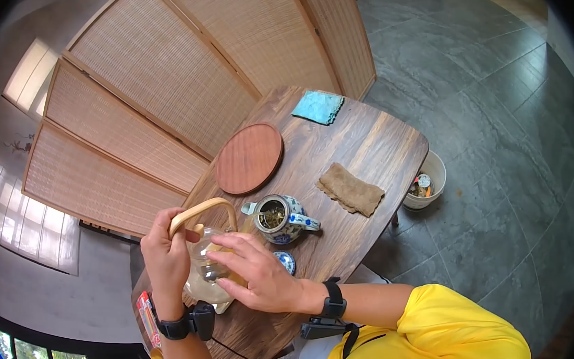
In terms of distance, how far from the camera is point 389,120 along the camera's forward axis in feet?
1.625

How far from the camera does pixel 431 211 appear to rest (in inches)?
38.91

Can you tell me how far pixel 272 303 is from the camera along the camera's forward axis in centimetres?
25.3

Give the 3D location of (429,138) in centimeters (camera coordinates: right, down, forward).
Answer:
(92.4, -27.9, 112.9)

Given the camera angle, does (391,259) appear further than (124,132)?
Yes

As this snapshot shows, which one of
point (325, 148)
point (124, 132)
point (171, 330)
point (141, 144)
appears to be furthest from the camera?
point (141, 144)

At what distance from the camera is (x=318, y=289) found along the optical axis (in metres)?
0.283

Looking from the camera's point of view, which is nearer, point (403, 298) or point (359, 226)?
point (403, 298)

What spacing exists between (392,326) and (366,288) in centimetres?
10.6

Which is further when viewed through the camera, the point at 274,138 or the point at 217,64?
the point at 217,64

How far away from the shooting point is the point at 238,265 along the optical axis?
265 mm

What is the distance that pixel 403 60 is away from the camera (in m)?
1.444

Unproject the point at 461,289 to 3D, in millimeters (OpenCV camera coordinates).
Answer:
(959, 577, 726)

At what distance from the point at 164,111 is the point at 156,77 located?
0.175 m

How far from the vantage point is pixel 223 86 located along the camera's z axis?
104.7 cm

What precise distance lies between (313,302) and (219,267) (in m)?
0.185

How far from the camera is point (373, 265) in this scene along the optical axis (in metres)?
1.018

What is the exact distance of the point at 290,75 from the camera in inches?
43.63

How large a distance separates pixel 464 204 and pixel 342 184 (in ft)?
3.298

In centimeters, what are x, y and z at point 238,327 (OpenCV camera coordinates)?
(-12.2, 38.1, 43.8)

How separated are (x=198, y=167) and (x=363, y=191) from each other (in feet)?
3.288

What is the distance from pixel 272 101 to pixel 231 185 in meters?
0.332

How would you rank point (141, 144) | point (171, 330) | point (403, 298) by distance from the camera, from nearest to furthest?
1. point (171, 330)
2. point (403, 298)
3. point (141, 144)
